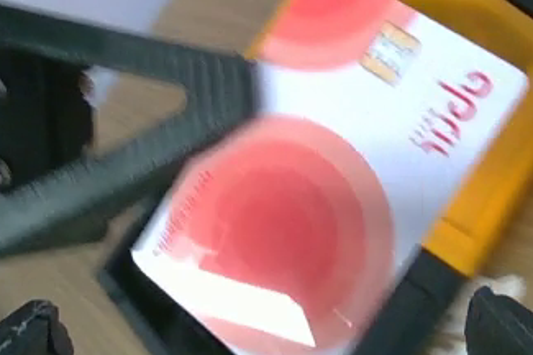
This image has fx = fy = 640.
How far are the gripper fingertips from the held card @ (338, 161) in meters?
0.051 metres

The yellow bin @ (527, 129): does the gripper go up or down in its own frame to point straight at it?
down

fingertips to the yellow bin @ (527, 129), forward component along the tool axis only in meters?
0.197 metres

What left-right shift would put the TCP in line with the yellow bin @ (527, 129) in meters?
right by 0.123 metres

